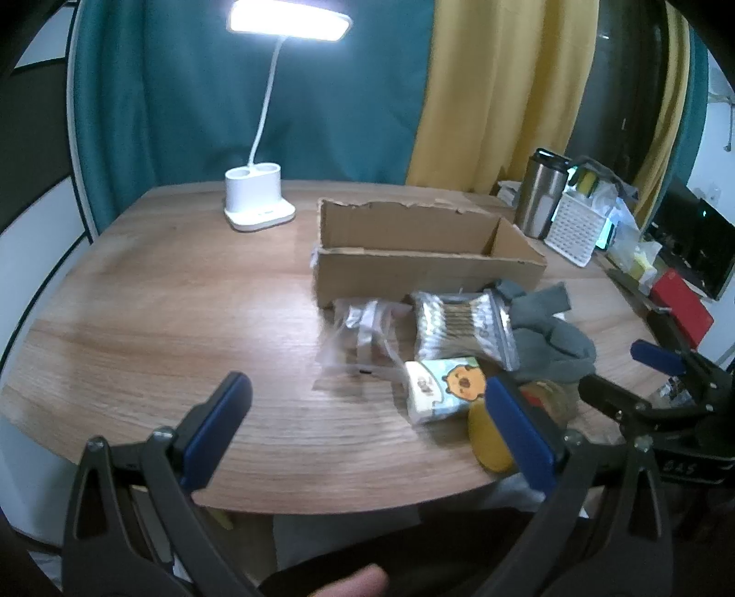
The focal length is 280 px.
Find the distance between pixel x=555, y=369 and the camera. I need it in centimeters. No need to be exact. roughly 21 cm
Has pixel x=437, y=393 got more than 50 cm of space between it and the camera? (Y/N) N
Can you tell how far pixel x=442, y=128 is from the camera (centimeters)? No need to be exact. roughly 51 cm
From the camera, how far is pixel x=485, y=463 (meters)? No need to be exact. roughly 0.17 m
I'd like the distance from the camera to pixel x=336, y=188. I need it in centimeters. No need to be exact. roughly 54 cm
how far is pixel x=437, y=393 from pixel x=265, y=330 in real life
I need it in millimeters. roughly 160 mm
